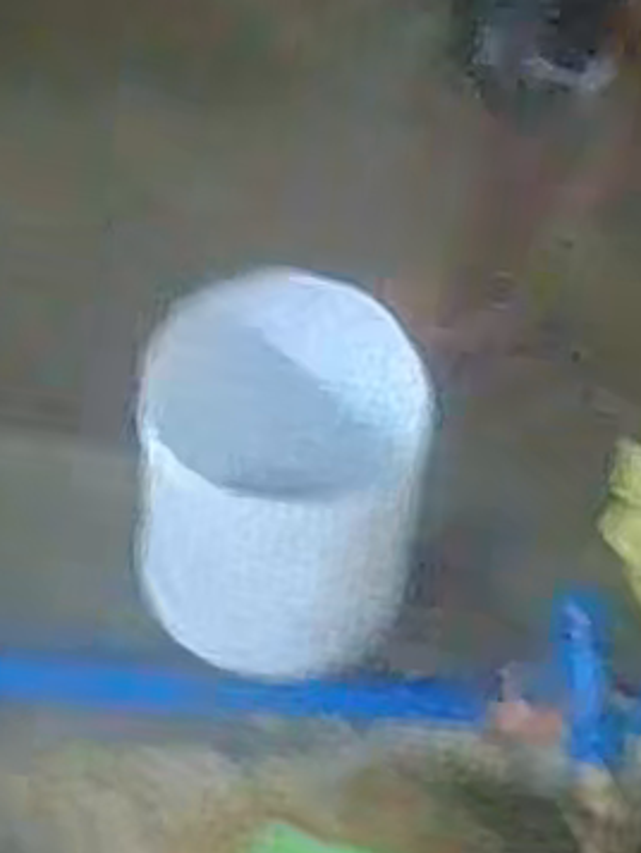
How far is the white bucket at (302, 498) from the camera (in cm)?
88.4
